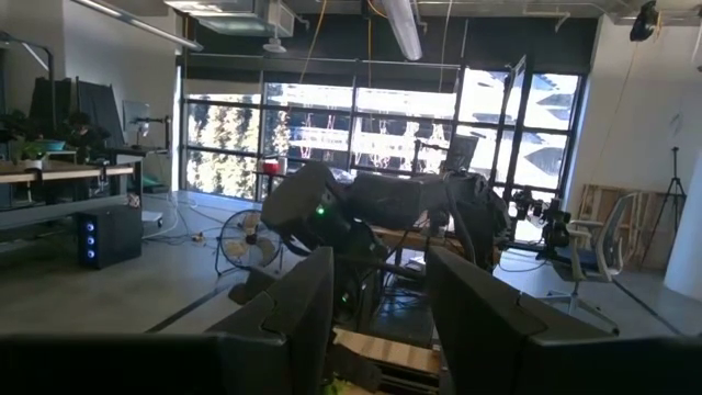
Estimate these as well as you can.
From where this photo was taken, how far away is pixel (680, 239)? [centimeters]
Approx. 364.7 centimeters.

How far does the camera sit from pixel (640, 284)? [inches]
Approx. 153.4 inches.

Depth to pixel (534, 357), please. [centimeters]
Approx. 5.5 centimeters.

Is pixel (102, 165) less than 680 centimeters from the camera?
Yes.

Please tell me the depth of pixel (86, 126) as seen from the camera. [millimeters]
Approx. 3208 millimeters.

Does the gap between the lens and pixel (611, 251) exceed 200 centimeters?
Yes.

